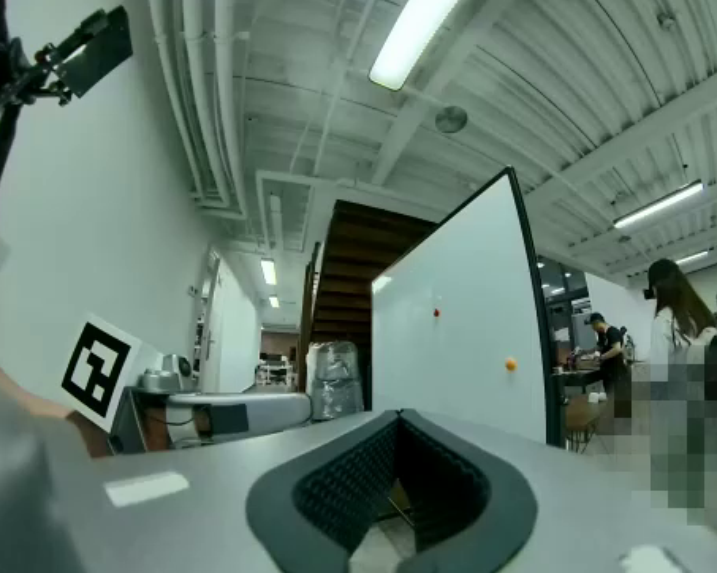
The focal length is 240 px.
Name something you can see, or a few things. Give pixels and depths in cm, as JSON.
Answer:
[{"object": "whiteboard", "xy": [462, 320], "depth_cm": 70.8}]

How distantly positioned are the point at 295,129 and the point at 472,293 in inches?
71.25

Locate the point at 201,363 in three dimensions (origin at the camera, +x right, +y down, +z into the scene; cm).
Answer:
(-185.2, 87.0, 254.3)

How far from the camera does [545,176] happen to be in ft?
6.026

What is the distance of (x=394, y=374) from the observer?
1154 millimetres

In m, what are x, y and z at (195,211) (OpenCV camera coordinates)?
(-1.688, -0.763, 2.232)

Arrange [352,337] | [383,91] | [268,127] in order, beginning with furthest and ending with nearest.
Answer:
[352,337] → [268,127] → [383,91]

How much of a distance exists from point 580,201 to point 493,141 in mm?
1524

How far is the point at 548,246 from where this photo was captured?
2.709 metres

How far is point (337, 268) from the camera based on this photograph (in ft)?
10.072

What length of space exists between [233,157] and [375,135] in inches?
42.68

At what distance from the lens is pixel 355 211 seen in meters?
2.542

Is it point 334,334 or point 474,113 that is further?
point 334,334

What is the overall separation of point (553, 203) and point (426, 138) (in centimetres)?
171.8

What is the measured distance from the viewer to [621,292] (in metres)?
2.862

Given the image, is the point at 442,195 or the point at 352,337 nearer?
the point at 442,195

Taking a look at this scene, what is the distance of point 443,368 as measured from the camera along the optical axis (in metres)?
0.772

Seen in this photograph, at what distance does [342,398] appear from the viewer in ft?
8.189
